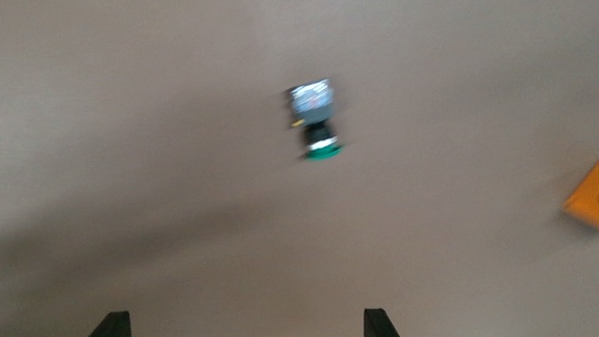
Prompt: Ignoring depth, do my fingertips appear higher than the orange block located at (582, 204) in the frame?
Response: No.

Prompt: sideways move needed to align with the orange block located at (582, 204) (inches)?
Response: About 14.1 in right.

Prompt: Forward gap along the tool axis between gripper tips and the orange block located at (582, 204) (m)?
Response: Approximately 0.272 m.

